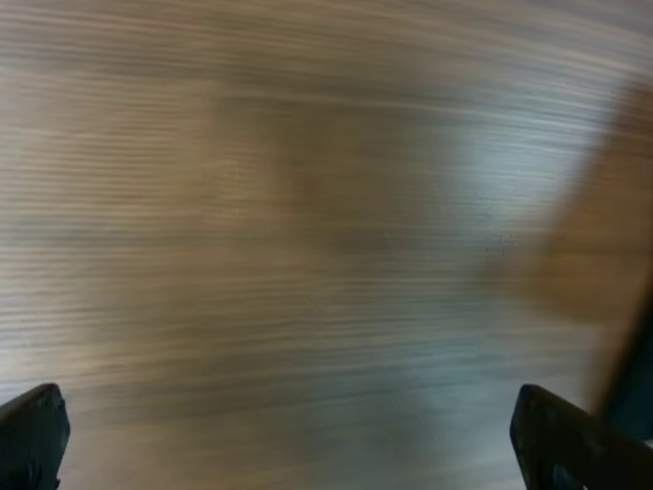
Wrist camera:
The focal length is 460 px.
distance from camera to the surface at [56, 374], in mm? Return JSON.
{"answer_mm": 146}

What distance separates the surface at [250, 54] from the camera, in mm? Return JSON.
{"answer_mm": 146}

Where along the depth axis is the surface at [166, 192], counting from the camera, in mm? Return JSON.
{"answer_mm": 147}

how much behind the surface at [48, 369] is the surface at [295, 394]
Measure in mm. Return JSON.
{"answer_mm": 43}

How much distance separates the camera from the surface at [236, 181], in mm? Return JSON.
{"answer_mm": 155}

how far is it the surface at [56, 374] to the surface at [295, 394]
Measure in mm. Return JSON.
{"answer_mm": 89}

What's the range from the camera to the surface at [94, 225], in mm? Return JSON.
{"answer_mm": 140}

